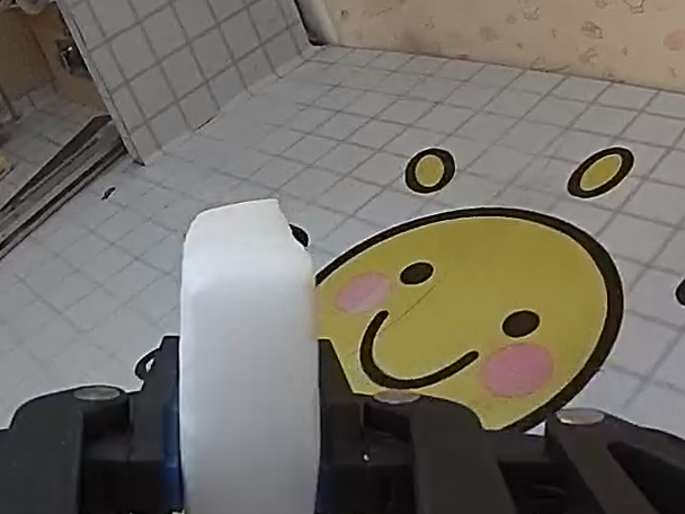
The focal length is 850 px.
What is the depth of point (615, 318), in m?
0.239
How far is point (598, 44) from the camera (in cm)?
35.7
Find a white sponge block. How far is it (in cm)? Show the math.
Position in the image: (247, 446)
Edges: (179, 393), (318, 393)
Size in pixels = 318 - 179 = 139 px
Actual size: about 1.6 cm
Depth = focal length * actual size / size in pixels = 850 * 1.6 / 139 = 9.8 cm
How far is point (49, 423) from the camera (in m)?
0.087
